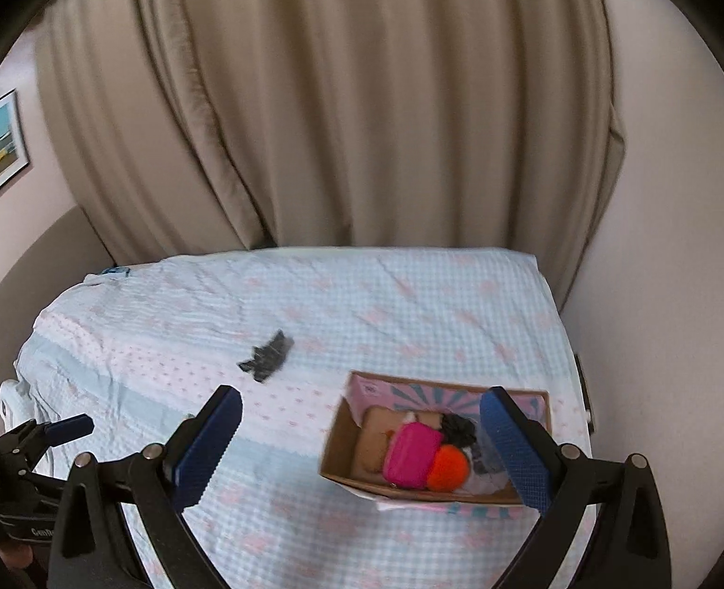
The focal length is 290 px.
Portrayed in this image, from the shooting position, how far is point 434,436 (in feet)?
1.218

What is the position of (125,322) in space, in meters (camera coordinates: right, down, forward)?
(-0.814, 0.085, 0.746)

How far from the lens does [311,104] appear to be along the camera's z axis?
2.082 feet

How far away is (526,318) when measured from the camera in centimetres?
55.3

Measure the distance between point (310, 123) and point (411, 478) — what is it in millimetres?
805

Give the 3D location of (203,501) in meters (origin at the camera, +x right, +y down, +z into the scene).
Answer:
(-0.283, 0.365, 0.358)

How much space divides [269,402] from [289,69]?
2.530 feet

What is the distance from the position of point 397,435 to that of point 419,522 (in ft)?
0.475

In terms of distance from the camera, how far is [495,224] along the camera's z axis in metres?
0.757

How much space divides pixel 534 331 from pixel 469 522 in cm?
39.9

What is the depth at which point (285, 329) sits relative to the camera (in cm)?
63.6

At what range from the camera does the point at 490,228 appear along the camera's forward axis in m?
0.767

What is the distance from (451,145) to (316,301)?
514 millimetres

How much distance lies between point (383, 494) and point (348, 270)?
50.8 cm

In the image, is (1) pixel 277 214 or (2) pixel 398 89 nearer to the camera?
(2) pixel 398 89

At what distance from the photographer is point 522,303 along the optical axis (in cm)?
57.8

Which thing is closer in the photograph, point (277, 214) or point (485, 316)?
point (485, 316)

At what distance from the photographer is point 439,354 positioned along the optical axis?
0.537m

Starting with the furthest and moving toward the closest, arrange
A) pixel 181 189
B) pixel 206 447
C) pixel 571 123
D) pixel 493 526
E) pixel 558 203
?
pixel 181 189, pixel 558 203, pixel 571 123, pixel 493 526, pixel 206 447

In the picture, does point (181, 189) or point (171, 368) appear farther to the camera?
point (181, 189)

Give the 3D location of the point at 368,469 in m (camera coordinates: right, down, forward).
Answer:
(0.010, 0.270, 0.388)

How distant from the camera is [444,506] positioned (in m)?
0.328

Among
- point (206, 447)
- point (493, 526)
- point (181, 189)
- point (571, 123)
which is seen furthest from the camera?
point (181, 189)
